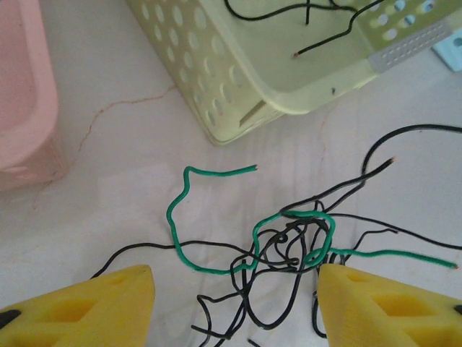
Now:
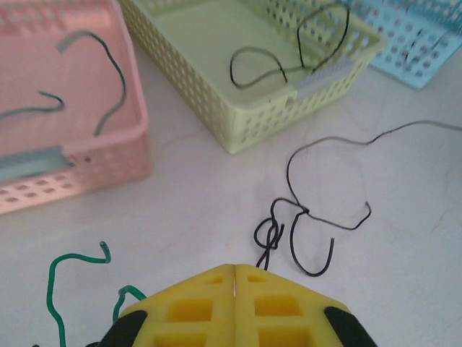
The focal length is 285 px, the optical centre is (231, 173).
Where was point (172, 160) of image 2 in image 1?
[111, 147]
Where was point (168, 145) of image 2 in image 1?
[104, 114]
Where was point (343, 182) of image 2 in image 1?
[363, 203]
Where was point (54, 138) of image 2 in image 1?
out of view
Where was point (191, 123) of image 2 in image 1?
[150, 74]
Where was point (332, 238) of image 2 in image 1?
hidden
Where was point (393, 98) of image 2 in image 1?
[428, 80]
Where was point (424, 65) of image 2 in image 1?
out of view
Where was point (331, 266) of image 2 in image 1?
hidden
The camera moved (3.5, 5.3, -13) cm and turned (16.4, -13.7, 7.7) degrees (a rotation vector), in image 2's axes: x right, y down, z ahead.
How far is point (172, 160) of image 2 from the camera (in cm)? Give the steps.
Match in image 1: (111, 147)
Lens distortion: small
With the camera's turn undone = (111, 147) rotated by (-16.4, 13.7, -7.7) degrees = (187, 240)
Shift in y = 240 − 160 = 80 px
Pixels from centre = 240 − 173 = 67 px
Depth = (focal length × move down − pixels from centre × move ahead) / shift = (285 × 5.3 − 67 × (-13)) / 80 = (1510.5 − (-871)) / 80 = 2381.5 / 80 = 29.8 cm
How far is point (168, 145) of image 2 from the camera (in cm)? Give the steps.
Match in image 1: (104, 114)
Lens distortion: small
With the camera's turn undone = (104, 114) rotated by (-16.4, 13.7, -7.7) degrees = (179, 210)
Shift in y = 210 − 145 = 65 px
Pixels from centre = 210 − 173 = 37 px
Depth = (focal length × move down − pixels from centre × move ahead) / shift = (285 × 5.3 − 37 × (-13)) / 65 = (1510.5 − (-481)) / 65 = 1991.5 / 65 = 30.6 cm
